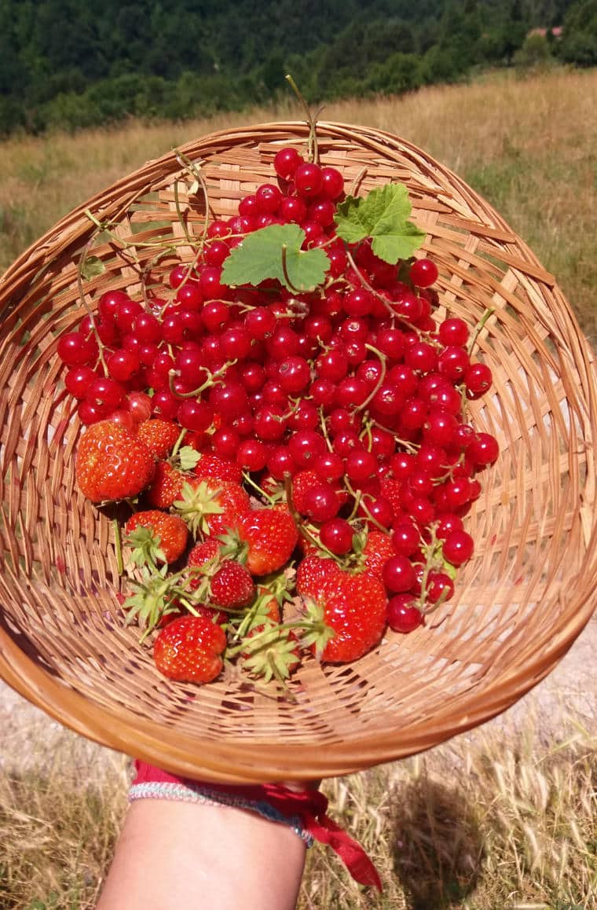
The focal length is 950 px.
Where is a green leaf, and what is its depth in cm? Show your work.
Position in the image: (276, 259)
Edge pixels: (225, 258), (328, 260)
Size in the image = √((328 − 225)² + (260 − 258)²) = 103 px
Actual size ≈ 3.6 cm
Depth = focal length × actual size ÷ size in the image = 950 × 3.6 ÷ 103 = 33.2 cm
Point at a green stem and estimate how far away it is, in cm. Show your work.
Position in the image: (309, 122)
Edge pixels: (288, 73), (319, 162)
Size in the image = √((319 − 288)² + (162 − 73)²) = 94 px
Actual size ≈ 3.6 cm
Depth = focal length × actual size ÷ size in the image = 950 × 3.6 ÷ 94 = 36.4 cm
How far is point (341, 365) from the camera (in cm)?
34.5
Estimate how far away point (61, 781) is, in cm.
41.6
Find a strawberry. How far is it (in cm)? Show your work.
Position in the image: (346, 617)
Edge pixels: (321, 660), (372, 575)
Size in the image = √((372 − 321)² + (660 − 575)²) = 99 px
Actual size ≈ 3.2 cm
Depth = focal length × actual size ÷ size in the image = 950 × 3.2 ÷ 99 = 30.7 cm
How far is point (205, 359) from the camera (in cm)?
35.2
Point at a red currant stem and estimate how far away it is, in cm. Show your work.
Position in the image: (88, 307)
Edge pixels: (83, 247), (104, 375)
Size in the image = √((104 − 83)² + (375 − 247)²) = 130 px
Actual size ≈ 4.9 cm
Depth = focal length × actual size ÷ size in the image = 950 × 4.9 ÷ 130 = 35.8 cm
